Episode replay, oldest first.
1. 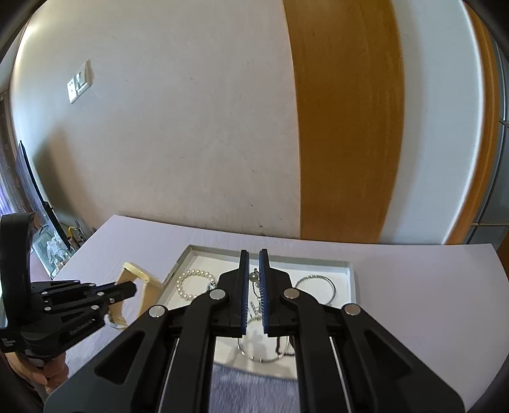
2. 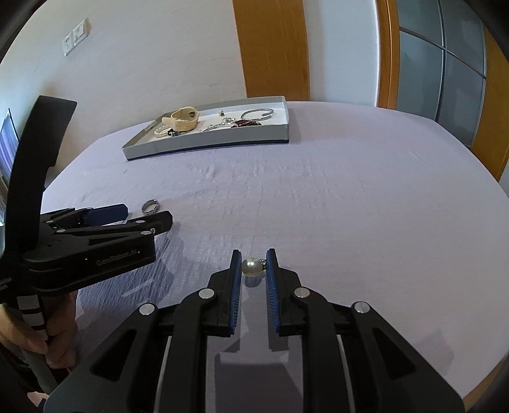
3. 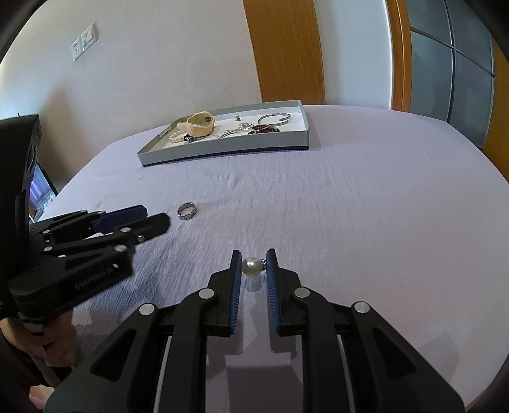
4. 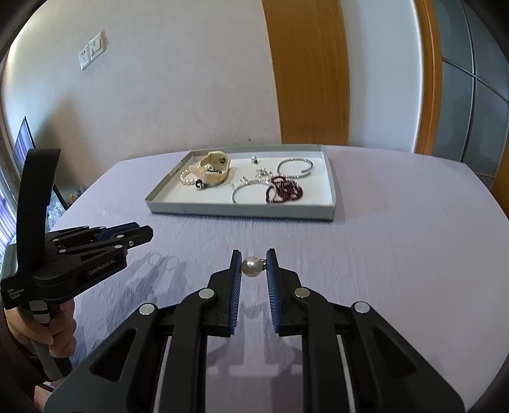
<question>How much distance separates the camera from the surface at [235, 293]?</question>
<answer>About 8.3 centimetres</answer>
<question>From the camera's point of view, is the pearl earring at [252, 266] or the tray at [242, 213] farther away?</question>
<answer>The tray</answer>
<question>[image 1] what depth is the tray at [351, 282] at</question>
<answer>About 25.5 centimetres</answer>
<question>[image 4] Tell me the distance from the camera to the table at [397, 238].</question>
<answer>About 20.0 centimetres</answer>
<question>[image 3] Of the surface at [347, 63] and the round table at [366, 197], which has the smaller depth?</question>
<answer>The round table at [366, 197]</answer>
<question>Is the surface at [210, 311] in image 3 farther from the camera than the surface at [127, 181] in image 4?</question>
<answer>No</answer>
